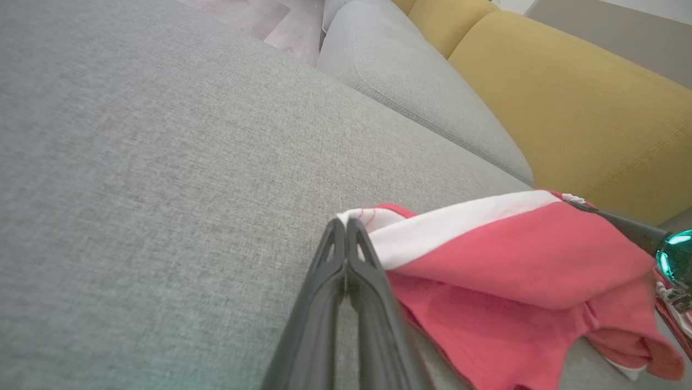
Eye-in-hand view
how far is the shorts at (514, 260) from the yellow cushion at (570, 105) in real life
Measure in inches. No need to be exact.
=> 33in
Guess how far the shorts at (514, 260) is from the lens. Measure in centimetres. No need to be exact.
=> 14cm
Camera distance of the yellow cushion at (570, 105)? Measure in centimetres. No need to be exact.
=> 73cm
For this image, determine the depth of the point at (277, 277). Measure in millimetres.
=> 106mm
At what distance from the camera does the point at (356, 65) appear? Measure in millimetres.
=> 548mm
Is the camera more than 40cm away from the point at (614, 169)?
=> Yes
